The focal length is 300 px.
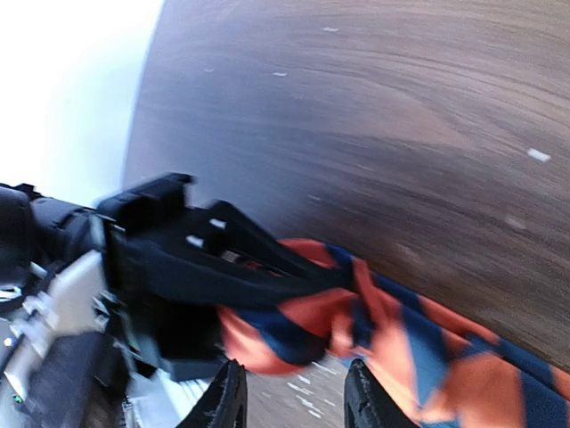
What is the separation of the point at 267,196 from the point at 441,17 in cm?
14.5

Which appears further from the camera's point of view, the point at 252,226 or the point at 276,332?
the point at 252,226

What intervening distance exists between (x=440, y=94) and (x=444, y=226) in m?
0.055

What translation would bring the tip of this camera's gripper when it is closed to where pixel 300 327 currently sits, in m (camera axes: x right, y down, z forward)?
(0.003, -0.010, 0.018)

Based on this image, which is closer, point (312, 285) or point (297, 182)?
point (312, 285)

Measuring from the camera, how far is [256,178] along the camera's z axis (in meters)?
0.205

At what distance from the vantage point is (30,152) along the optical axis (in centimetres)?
48.1

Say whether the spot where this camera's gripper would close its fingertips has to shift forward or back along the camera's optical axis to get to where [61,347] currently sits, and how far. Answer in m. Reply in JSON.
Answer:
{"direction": "back", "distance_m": 0.022}

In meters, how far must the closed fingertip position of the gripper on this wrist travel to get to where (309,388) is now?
0.088

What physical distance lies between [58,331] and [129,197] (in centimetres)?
6.2

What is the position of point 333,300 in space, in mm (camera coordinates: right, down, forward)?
(17, 34, 114)

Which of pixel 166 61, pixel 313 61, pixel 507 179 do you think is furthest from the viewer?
pixel 166 61

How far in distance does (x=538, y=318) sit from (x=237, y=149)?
21.4 centimetres

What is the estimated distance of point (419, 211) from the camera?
0.385ft

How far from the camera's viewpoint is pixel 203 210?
148 millimetres

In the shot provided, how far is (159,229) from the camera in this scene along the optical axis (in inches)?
4.87

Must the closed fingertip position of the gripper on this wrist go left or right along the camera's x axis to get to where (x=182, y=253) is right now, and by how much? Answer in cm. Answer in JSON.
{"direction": "left", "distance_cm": 4.3}

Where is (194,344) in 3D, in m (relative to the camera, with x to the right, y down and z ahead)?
(-0.045, 0.062, 0.128)

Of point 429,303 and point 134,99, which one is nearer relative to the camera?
point 429,303

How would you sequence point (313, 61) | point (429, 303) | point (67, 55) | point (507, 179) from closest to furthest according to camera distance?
1. point (507, 179)
2. point (429, 303)
3. point (313, 61)
4. point (67, 55)

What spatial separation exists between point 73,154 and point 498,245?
0.732 meters

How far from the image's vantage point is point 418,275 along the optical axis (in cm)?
11.7

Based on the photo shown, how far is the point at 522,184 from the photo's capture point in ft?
0.280

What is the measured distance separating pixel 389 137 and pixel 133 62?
624 millimetres

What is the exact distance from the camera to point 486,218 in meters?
0.096

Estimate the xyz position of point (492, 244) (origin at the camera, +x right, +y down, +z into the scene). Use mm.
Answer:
(75, 12, 94)

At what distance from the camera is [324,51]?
0.158m
